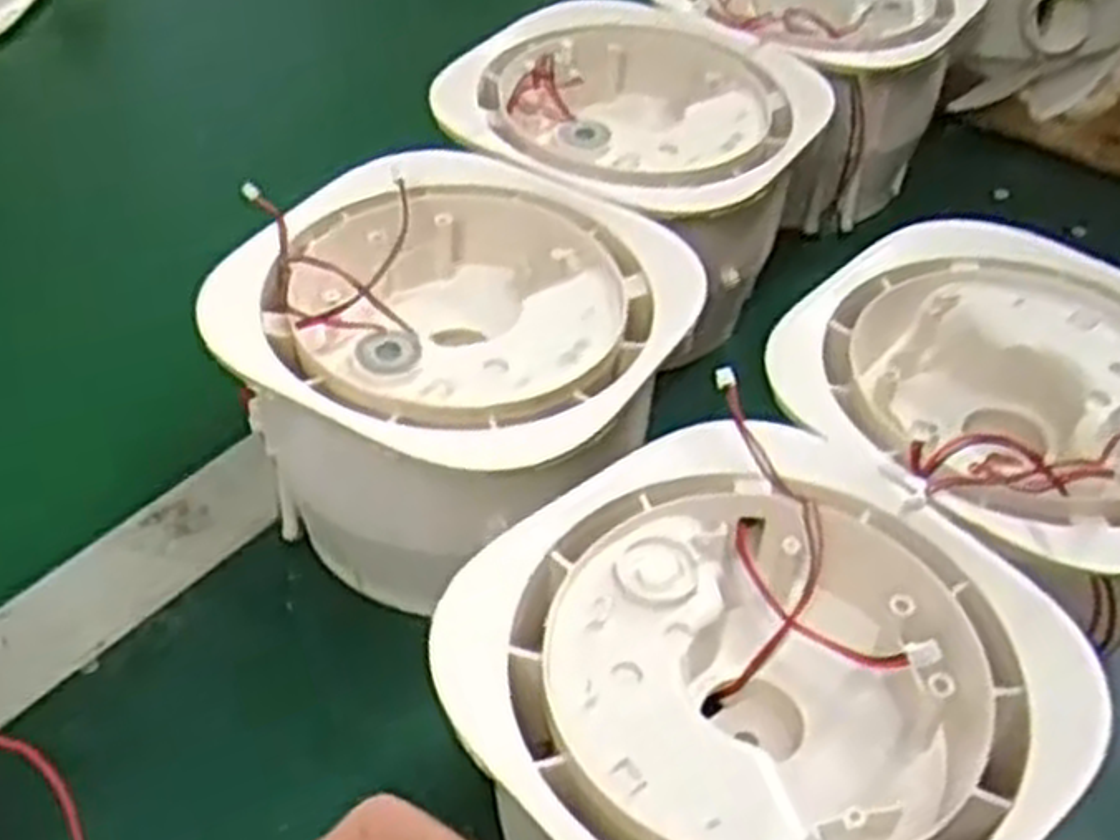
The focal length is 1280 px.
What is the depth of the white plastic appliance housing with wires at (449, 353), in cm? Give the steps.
Edges: (285, 537), (672, 230)
Physical size: about 16.8 cm
Apparent size = sqrt((672 - 285)^2 + (537 - 230)^2) = 494 px
Distance from the camera = focal length * physical size / apparent size = 1280 * 16.8 / 494 = 43.5 cm
